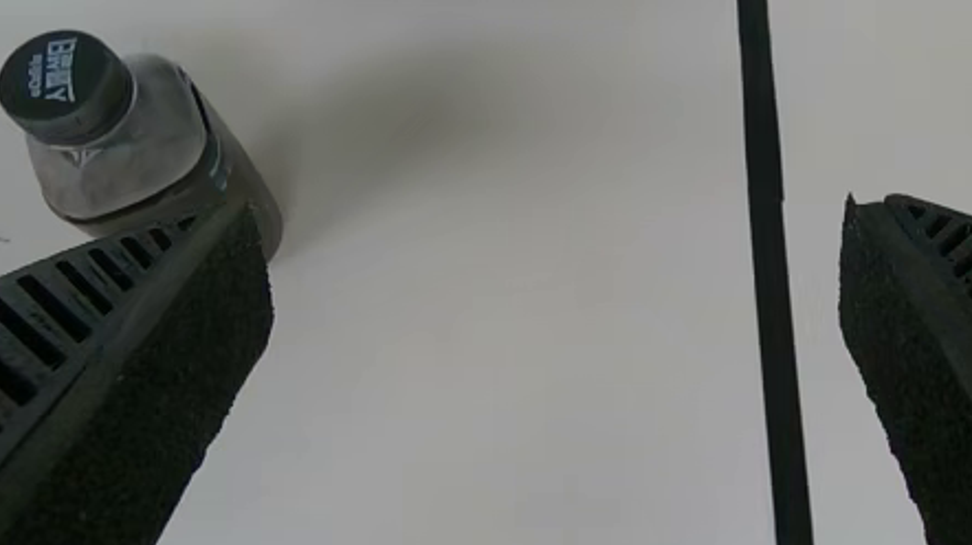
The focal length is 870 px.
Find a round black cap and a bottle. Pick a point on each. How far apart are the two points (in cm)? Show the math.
Round black cap: at (64, 86), depth ≈ 29.9 cm
Bottle: at (133, 148), depth ≈ 32.5 cm
Difference in the image plane ≈ 2.3 cm
Depth difference = 32.5 - 29.9 = 2.6 cm
Straight-line distance = sqrt(difference in the image plane^2 + depth difference^2) = sqrt(2.3^2 + 2.6^2) = 3.5 cm
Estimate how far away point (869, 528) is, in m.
0.40
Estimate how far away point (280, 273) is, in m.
0.44
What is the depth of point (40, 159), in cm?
32.1
